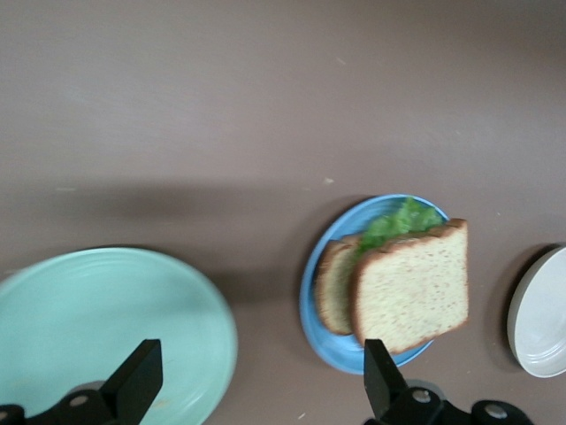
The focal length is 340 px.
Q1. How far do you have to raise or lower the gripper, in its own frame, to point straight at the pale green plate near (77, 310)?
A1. Down 23 millimetres.

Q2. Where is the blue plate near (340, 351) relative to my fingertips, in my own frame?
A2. Right 69 millimetres, down 100 millimetres, forward 192 millimetres.

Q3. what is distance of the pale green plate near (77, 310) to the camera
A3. Approx. 273 millimetres.

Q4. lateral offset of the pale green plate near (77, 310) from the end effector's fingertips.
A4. Left 157 millimetres.

